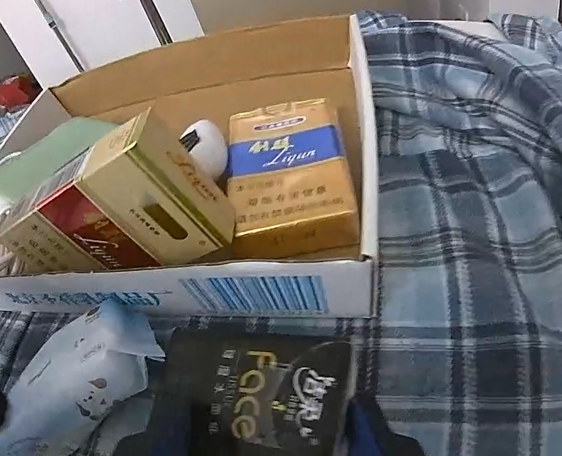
What's the depth to the surface at (250, 330)?
(A) 69.8 cm (B) 148.3 cm (C) 15.4 cm (D) 32.8 cm
(C)
What's the depth to the box at (166, 298)?
(A) 14.9 cm (B) 29.1 cm (C) 56.9 cm (D) 111.3 cm
(A)
What's the depth to the surface at (165, 427)?
(A) 24.4 cm (B) 5.8 cm (C) 15.1 cm (D) 9.3 cm
(D)
What's the depth to the surface at (218, 17)?
(A) 49.0 cm (B) 179.6 cm (C) 93.8 cm (D) 343.7 cm
(C)
What's the depth to the surface at (270, 361)?
(A) 47.5 cm (B) 23.8 cm (C) 11.9 cm
(C)
What's the depth to the surface at (395, 151)?
(A) 9.4 cm (B) 20.3 cm
(B)
Straight-line distance, the surface at (270, 361) to the surface at (224, 198)?
(A) 6.9 cm (B) 4.5 cm
(A)
